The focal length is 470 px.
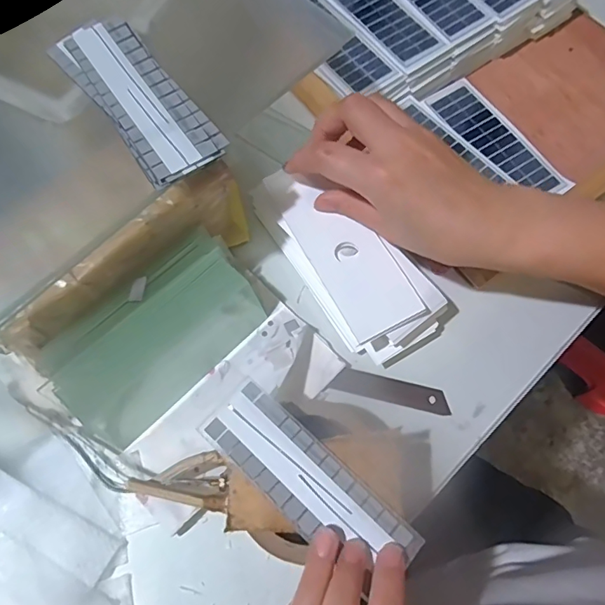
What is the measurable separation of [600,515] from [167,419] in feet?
3.50

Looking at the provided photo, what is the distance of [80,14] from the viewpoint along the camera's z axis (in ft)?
1.08

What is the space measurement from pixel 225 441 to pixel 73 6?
319 millimetres

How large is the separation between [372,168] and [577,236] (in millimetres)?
134

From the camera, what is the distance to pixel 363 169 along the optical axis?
289 mm

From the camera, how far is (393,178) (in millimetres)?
282

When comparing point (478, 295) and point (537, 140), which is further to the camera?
point (537, 140)

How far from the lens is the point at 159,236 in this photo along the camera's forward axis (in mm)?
309

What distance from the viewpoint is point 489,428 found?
0.33 meters

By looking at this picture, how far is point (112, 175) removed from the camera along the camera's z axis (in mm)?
297

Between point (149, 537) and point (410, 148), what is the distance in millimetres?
292

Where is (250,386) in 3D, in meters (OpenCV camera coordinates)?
(-0.032, 0.050, 0.284)

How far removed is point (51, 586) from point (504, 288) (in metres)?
0.37

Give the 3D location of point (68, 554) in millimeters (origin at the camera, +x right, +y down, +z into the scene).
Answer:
(-141, 152, 284)

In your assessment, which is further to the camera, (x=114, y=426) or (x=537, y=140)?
(x=537, y=140)

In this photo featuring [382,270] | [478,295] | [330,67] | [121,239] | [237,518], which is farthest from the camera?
[330,67]

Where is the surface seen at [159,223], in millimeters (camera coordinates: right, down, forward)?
(-92, -51, 305)

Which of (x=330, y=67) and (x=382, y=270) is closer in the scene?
(x=382, y=270)

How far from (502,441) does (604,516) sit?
9.69 inches

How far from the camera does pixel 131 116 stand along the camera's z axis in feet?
0.91

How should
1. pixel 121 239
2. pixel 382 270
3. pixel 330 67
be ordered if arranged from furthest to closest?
pixel 330 67 → pixel 382 270 → pixel 121 239

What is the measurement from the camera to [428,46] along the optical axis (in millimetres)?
413

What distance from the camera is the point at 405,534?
0.26 m
